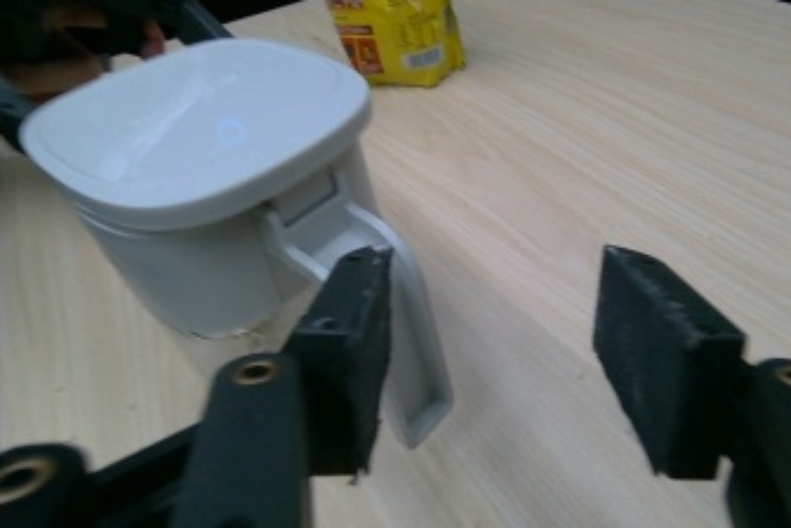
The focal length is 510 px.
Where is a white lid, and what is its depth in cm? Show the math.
Pixel: (180, 140)
Edges: (62, 183), (359, 77)
Apparent span = sqrt((359 - 62)^2 + (183 - 77)^2) = 315 px
Real span: about 7.2 cm
Distance = focal length * real span / apparent span = 510 * 7.2 / 315 = 11.7 cm
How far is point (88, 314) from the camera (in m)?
0.240
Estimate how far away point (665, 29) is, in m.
0.421
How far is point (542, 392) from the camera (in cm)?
19.1
